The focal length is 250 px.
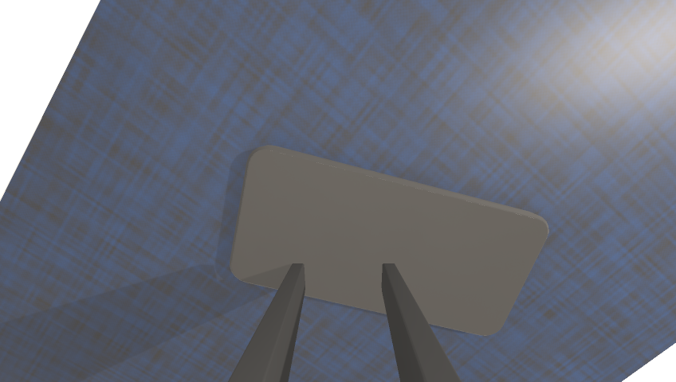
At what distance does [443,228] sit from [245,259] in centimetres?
10.5

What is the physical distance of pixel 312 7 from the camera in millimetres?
110

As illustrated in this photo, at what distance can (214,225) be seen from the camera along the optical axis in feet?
0.444

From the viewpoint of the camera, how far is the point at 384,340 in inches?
6.03

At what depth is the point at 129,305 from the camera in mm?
148

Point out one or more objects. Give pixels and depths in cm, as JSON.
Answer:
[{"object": "phone", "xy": [376, 226], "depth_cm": 12.6}]

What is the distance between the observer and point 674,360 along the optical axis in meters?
0.158

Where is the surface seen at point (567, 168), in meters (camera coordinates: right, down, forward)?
(0.118, -0.012, 0.127)

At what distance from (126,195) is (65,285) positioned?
0.237 ft

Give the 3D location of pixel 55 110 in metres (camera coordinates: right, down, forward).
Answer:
(-0.139, -0.040, 0.121)

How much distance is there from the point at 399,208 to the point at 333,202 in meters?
0.033

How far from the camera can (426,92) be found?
4.67 inches

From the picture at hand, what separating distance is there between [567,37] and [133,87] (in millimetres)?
204

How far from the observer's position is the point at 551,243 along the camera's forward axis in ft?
0.449

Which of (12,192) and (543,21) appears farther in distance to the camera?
(12,192)

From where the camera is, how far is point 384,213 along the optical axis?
0.125 metres
